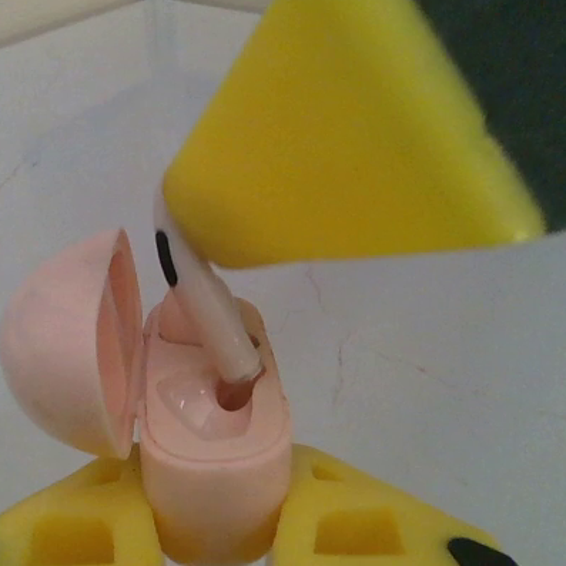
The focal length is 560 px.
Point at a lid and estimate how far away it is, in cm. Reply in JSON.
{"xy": [71, 325], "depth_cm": 6.8}
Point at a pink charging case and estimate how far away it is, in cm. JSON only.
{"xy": [87, 371], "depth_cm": 6.4}
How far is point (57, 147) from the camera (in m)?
0.408
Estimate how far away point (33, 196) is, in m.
0.357
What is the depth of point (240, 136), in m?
0.060
